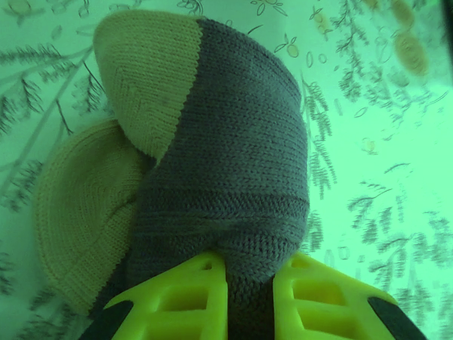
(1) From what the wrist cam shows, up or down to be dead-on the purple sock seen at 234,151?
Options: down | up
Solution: up
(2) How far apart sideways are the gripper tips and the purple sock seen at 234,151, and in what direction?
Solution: 4 mm to the left
